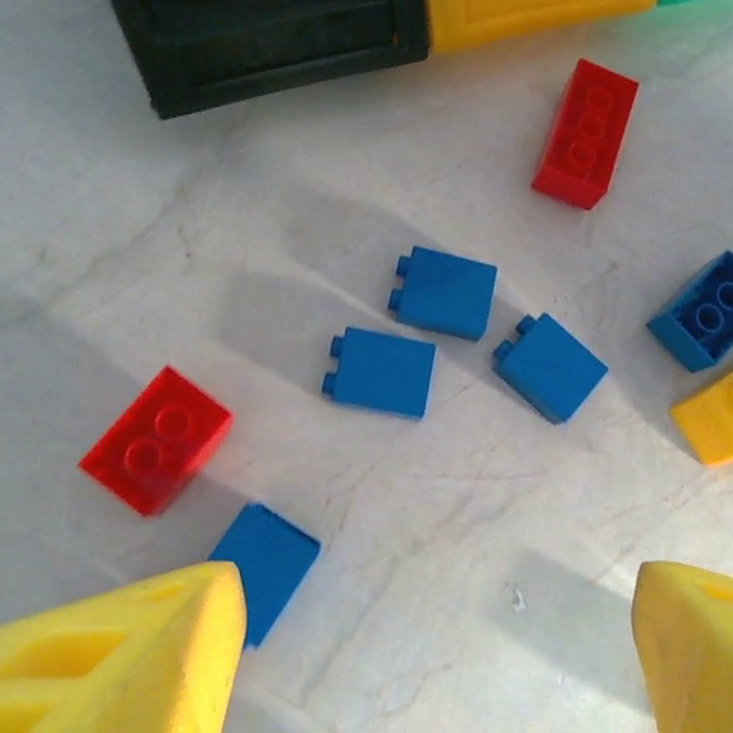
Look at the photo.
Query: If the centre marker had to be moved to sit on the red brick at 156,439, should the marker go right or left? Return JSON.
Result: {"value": "left"}
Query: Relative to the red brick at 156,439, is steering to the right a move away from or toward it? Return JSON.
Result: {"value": "away from"}
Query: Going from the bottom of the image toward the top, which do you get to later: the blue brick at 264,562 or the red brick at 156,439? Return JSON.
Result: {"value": "the red brick"}
